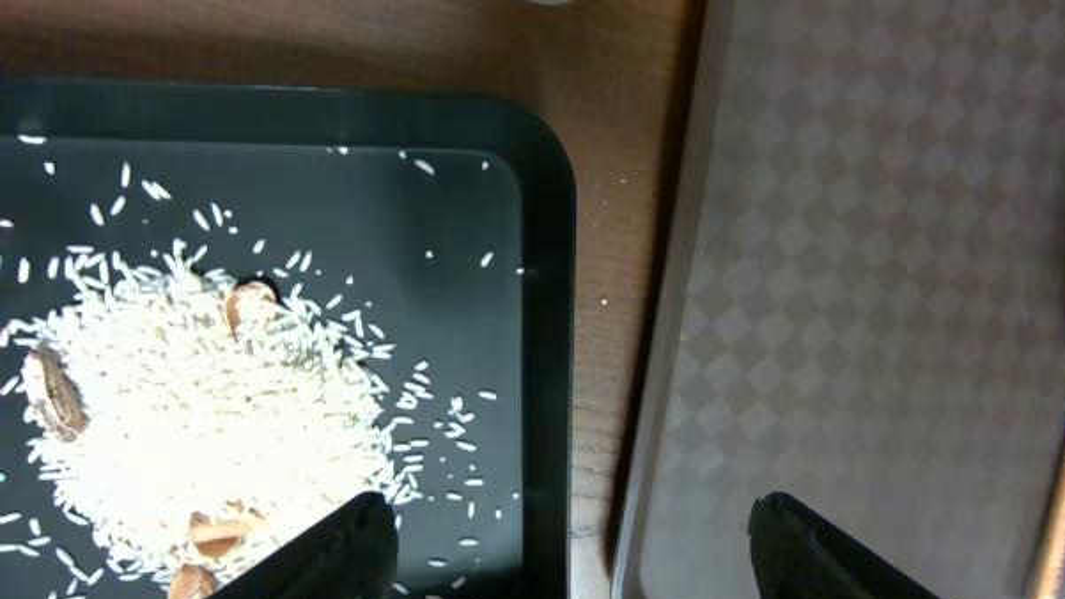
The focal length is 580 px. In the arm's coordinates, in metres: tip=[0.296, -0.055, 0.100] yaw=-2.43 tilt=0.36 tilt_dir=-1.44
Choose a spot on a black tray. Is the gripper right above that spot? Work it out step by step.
Black tray: pixel (238, 144)
Where the gripper would land: (505, 371)
Offset right in the picture ≈ -0.079 m
Offset up in the picture ≈ 0.072 m
Picture right, in the arm's axes = (cos(yaw), sin(yaw)) = (cos(-2.43), sin(-2.43)) = (-0.757, -0.653)
Picture up, in the arm's axes = (-sin(yaw), cos(yaw)) = (0.653, -0.757)
Move = offset right · picture right + offset up · picture up = -0.079 · (-0.757, -0.653) + 0.072 · (0.653, -0.757) = (0.107, -0.003) m
New position = tip + move = (0.296, -0.055) + (0.107, -0.003) = (0.403, -0.058) m
Distance to move = √(0.107² + (-0.003)²) = 0.107 m
Lined up (within 0.02 m)? 0.107 ≥ 0.02, so no
